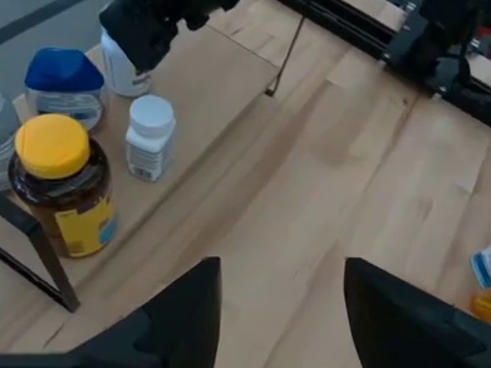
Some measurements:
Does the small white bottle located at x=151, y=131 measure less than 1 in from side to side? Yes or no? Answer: no
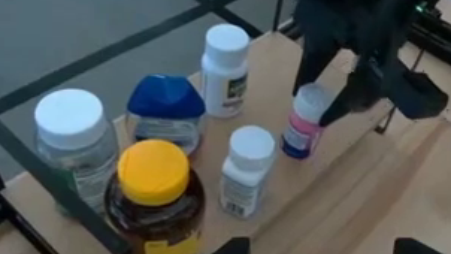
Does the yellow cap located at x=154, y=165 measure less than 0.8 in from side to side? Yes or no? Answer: no
